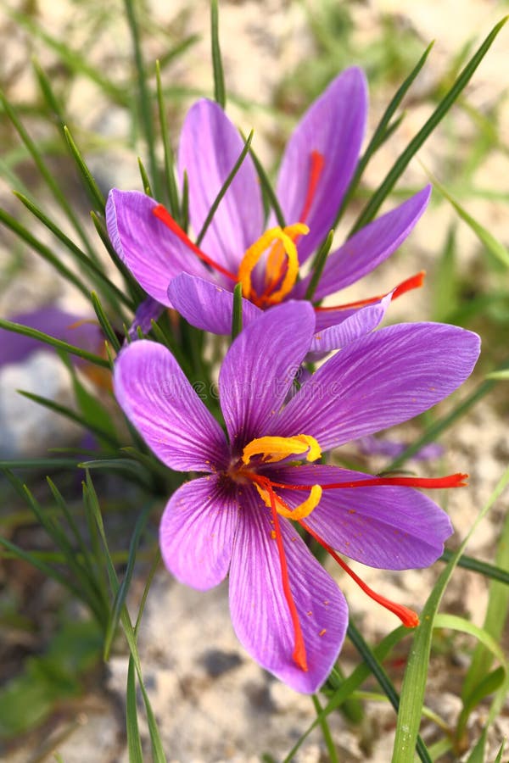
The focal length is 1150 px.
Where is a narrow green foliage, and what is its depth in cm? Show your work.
Position in the image: (382, 131)
Edges: (332, 226), (433, 41)
Span in the image = sqrt((433 - 332)**2 + (226 - 41)**2) = 211 px
Actual span ~ 3.5 cm
Depth = focal length * actual span / span in the image = 1150 * 3.5 / 211 = 19.1 cm
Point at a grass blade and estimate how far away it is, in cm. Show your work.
Position in the image: (225, 188)
Edges: (196, 245), (254, 130)
Span in the image = sqrt((254 - 196)**2 + (245 - 130)**2) = 129 px
Actual span ~ 1.9 cm
Depth = focal length * actual span / span in the image = 1150 * 1.9 / 129 = 16.9 cm
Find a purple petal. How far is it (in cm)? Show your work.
Position in the image: (272, 604)
Edges: (243, 492), (316, 688)
Span in the image = sqrt((316 - 243)**2 + (688 - 492)**2) = 209 px
Actual span ~ 3.0 cm
Depth = focal length * actual span / span in the image = 1150 * 3.0 / 209 = 16.5 cm
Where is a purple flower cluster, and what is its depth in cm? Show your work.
Position in the image: (268, 395)
Edges: (217, 107), (310, 687)
Span in the image = sqrt((310 - 217)**2 + (687 - 107)**2) = 587 px
Actual span ~ 8.7 cm
Depth = focal length * actual span / span in the image = 1150 * 8.7 / 587 = 17.0 cm
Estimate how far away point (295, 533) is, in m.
0.173
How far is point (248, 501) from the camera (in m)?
0.175
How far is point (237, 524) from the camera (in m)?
0.172
